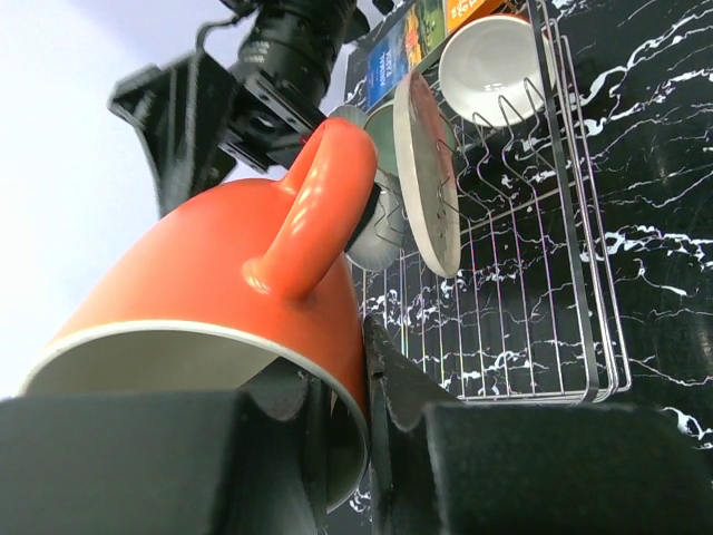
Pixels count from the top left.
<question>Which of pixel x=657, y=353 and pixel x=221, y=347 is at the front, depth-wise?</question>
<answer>pixel x=221, y=347</answer>
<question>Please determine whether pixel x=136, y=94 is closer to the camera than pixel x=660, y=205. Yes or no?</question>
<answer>yes</answer>
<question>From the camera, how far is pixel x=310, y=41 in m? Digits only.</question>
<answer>0.255</answer>
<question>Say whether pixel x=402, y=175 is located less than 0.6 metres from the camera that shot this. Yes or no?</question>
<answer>yes</answer>
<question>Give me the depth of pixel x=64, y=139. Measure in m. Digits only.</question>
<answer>0.613</answer>
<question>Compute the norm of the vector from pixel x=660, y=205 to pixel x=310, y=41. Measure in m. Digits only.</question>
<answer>0.319</answer>
